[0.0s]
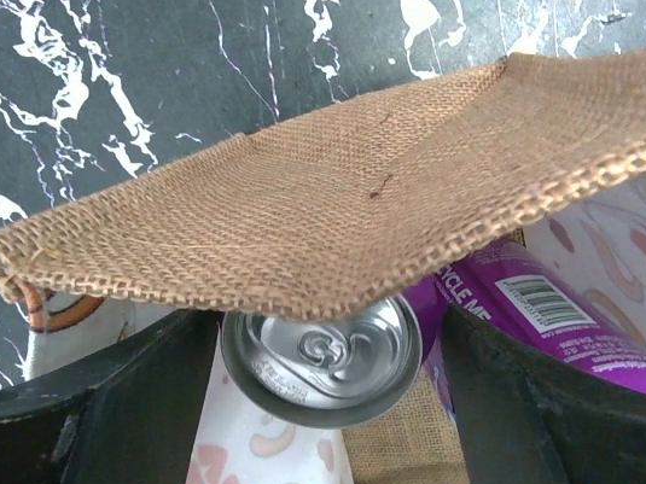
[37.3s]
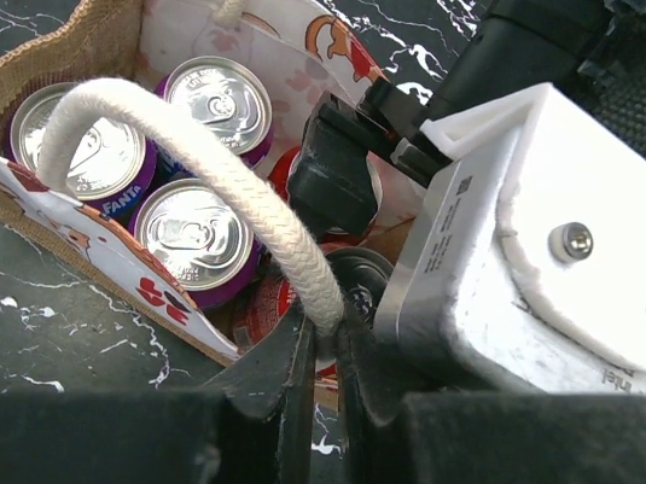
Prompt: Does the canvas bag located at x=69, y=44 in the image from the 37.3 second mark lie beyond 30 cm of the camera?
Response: no

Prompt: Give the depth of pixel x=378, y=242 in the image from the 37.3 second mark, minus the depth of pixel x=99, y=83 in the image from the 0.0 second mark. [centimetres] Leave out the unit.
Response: 7.2

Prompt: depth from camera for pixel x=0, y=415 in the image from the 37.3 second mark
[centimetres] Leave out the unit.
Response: 3.3

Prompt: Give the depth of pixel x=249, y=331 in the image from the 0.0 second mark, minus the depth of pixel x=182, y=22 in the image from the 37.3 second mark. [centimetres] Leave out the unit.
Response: -12.3

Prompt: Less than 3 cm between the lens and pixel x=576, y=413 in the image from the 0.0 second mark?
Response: no

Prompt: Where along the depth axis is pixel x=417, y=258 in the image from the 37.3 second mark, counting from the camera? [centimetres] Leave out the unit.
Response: 10.5

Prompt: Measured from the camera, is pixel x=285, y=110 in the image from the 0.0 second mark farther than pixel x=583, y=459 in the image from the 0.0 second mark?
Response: yes

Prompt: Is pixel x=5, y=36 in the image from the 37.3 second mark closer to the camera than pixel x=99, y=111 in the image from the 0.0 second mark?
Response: no

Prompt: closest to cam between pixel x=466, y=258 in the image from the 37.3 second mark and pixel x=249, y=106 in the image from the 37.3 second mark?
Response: pixel x=466, y=258 in the image from the 37.3 second mark

